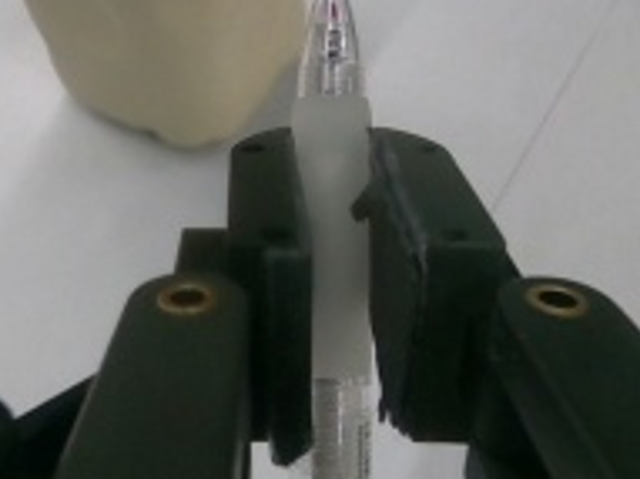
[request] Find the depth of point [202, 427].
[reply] 6.2 cm
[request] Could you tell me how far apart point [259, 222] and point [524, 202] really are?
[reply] 19.4 cm
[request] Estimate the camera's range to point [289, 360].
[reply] 8.5 cm
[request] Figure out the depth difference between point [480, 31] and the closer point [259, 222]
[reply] 22.2 cm
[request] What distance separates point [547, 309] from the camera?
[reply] 7.9 cm
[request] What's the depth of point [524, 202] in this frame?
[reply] 26.4 cm
